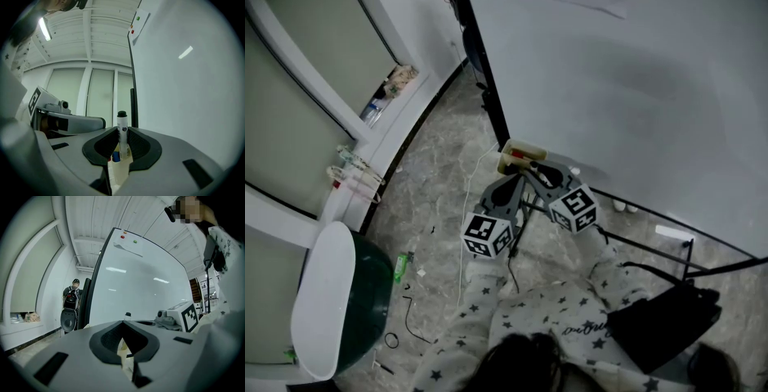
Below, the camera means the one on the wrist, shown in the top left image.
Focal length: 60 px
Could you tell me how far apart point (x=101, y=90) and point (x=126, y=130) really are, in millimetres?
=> 1639 millimetres
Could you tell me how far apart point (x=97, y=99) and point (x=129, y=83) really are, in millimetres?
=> 1116 millimetres
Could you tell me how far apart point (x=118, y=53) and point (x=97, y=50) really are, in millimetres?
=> 605 millimetres
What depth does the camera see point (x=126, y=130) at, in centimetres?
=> 8.8 centimetres
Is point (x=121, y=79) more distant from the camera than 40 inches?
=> yes
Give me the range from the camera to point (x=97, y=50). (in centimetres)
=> 125.8 centimetres
